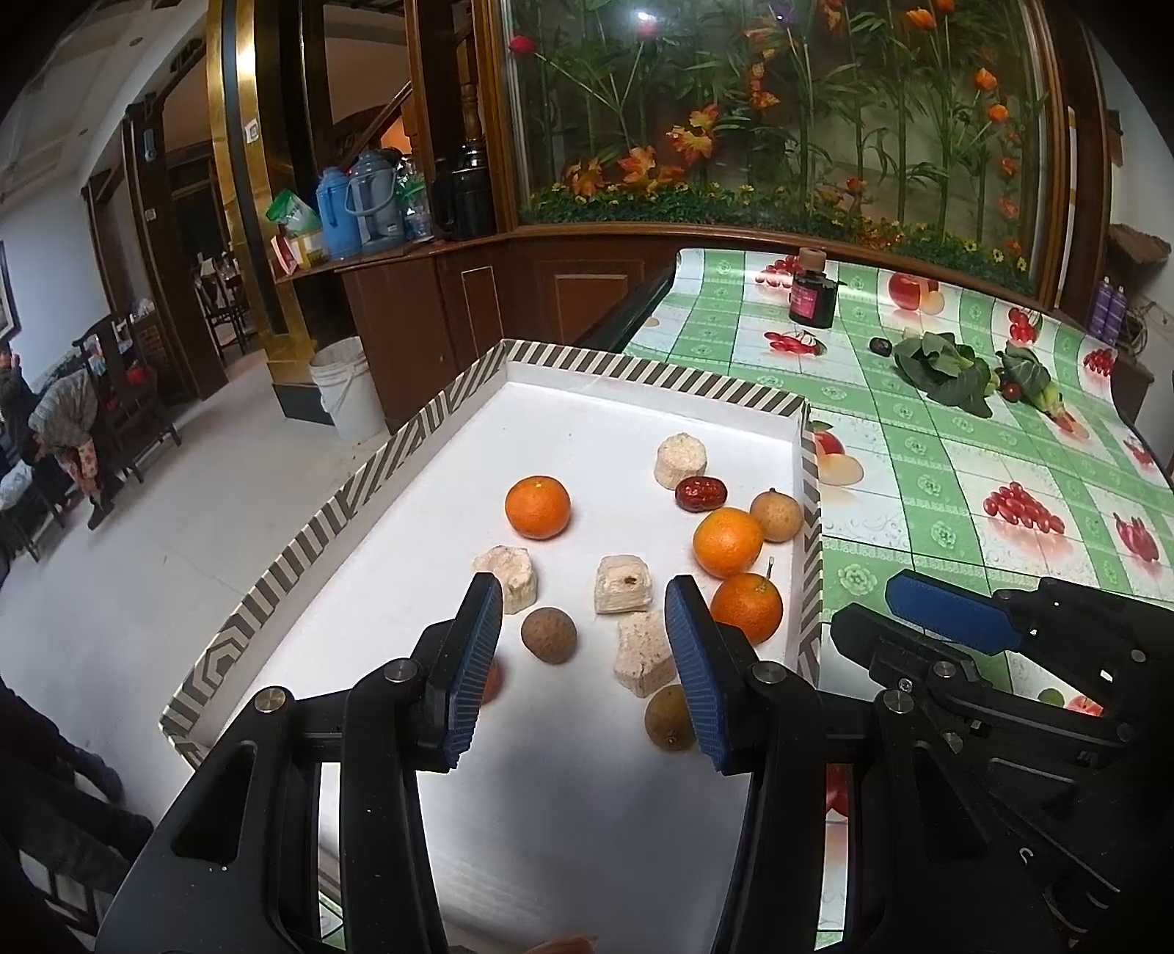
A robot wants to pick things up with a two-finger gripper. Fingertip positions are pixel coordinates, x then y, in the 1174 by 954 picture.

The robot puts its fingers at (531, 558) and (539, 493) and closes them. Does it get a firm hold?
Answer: Yes

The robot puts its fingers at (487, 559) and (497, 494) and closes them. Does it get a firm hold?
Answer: No

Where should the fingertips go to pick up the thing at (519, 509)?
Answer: [[484, 527], [597, 518]]

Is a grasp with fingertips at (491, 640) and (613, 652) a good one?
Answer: Yes

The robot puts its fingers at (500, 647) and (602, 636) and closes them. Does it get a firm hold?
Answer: Yes

